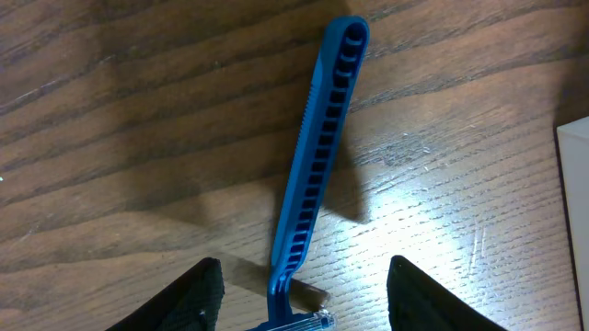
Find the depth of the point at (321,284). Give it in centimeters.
~12.2 cm.
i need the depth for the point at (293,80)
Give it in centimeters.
~9.7 cm.
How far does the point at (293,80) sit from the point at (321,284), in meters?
~0.081 m.
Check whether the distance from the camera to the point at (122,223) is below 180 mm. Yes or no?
Yes.
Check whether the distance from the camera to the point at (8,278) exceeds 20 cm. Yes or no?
No.
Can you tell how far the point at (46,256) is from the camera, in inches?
~4.7 in.
